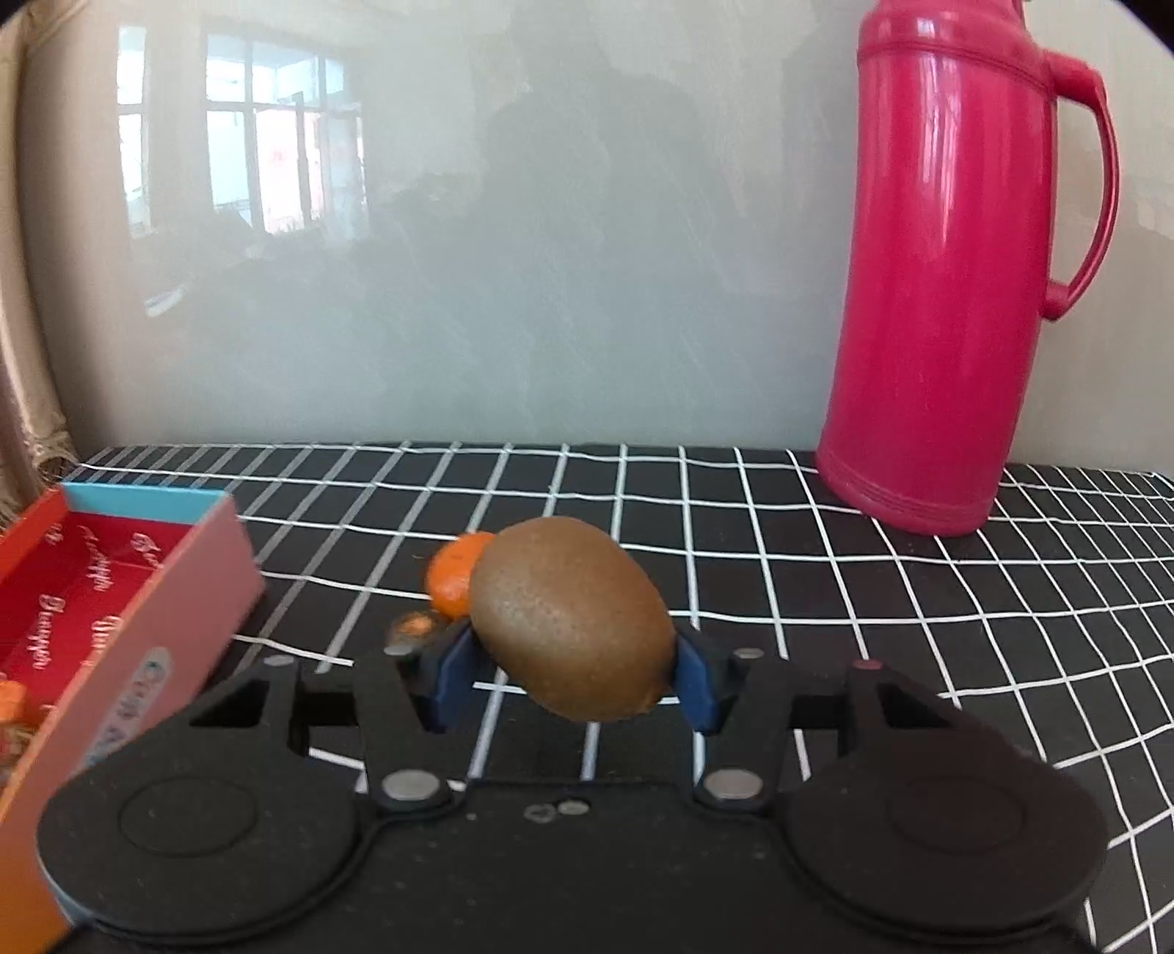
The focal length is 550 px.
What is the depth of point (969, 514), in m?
0.271
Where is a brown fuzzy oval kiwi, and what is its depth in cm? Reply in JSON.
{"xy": [564, 610], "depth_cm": 10.8}
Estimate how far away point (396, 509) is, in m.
0.313
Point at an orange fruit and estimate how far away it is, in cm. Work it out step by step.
Position in the image: (446, 581)
Edges: (441, 611), (467, 533)
Size in the image = √((467 - 441)² + (611 - 533)²) = 82 px
Real size ≈ 3.4 cm
Distance = focal length · real size / size in the image = 550 · 3.4 / 82 = 22.8 cm
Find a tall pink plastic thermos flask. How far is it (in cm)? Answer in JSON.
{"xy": [952, 289], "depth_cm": 22.0}
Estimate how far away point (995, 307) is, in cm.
21.3
